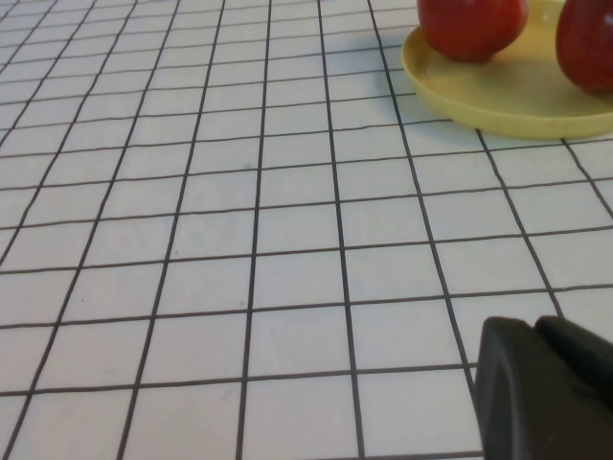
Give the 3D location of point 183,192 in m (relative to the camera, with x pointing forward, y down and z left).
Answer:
(0.367, -0.029, 0.075)

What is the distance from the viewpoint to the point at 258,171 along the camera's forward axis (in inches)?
14.74

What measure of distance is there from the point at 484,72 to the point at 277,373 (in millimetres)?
289

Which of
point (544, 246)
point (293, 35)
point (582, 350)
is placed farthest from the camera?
point (293, 35)

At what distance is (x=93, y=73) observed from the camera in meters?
0.509

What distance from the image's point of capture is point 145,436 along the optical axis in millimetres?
243

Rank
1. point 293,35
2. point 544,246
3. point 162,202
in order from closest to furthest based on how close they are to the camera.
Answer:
point 544,246, point 162,202, point 293,35

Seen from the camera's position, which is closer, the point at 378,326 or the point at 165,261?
the point at 378,326

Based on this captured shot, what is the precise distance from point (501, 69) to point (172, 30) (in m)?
0.311

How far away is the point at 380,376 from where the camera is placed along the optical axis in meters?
0.252

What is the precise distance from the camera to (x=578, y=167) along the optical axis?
1.117ft

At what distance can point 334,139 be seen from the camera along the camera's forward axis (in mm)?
391

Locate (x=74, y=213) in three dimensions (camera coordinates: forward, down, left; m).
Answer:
(0.363, -0.015, 0.142)

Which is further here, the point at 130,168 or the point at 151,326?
the point at 130,168

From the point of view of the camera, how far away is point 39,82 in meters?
0.509

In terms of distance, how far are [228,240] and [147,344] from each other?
0.253 ft

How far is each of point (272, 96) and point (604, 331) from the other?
0.286 metres

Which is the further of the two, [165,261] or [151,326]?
[165,261]

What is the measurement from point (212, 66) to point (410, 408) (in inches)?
13.98

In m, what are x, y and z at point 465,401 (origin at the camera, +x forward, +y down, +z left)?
(0.239, 0.067, -0.067)

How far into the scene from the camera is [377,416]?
238 mm

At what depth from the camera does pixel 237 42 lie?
0.524m

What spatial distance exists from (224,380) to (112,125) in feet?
0.848
